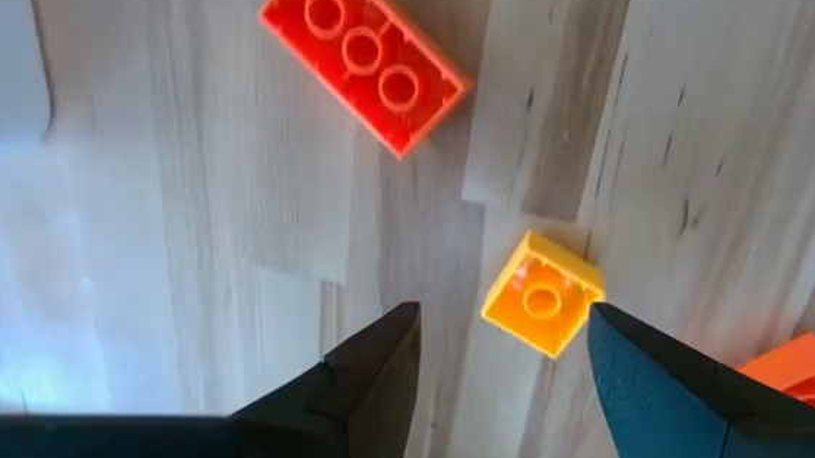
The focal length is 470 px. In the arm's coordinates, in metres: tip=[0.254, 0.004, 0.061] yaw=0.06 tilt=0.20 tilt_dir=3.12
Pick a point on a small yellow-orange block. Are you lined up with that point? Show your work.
Small yellow-orange block: pixel (542, 293)
Spot straight below the gripper: (533, 244)
Gap right in the picture ≈ 0.004 m
Gap up in the picture ≈ -0.017 m
Picture right, in the arm's axes = (cos(yaw), sin(yaw)) = (cos(0.06), sin(0.06)) = (0.998, 0.060)
Picture up, in the arm's axes = (-sin(yaw), cos(yaw)) = (-0.060, 0.998)
Move = gap right · picture right + gap up · picture up = 0.004 · (0.998, 0.060) + (-0.017) · (-0.060, 0.998) = (0.005, -0.017) m
Target = tip + move = (0.254, 0.004) + (0.005, -0.017) = (0.259, -0.013) m
Length of the move = √(0.005² + (-0.017)²) = 0.018 m
Lined up (within 0.02 m)? 0.018 < 0.02, so yes
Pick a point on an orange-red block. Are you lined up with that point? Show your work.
Orange-red block: pixel (368, 63)
Spot straight below the gripper: (533, 244)
Gap right in the picture ≈ -0.053 m
Gap up in the picture ≈ 0.060 m
Picture right, in the arm's axes = (cos(yaw), sin(yaw)) = (cos(0.06), sin(0.06)) = (0.998, 0.060)
Picture up, in the arm's axes = (-sin(yaw), cos(yaw)) = (-0.060, 0.998)
Move = gap right · picture right + gap up · picture up = -0.053 · (0.998, 0.060) + 0.060 · (-0.060, 0.998) = (-0.056, 0.057) m
Target = tip + move = (0.254, 0.004) + (-0.056, 0.057) = (0.198, 0.061) m
Length of the move = √((-0.056)² + 0.057²) = 0.080 m
Lined up (within 0.02 m)? 0.080 ≥ 0.02, so no
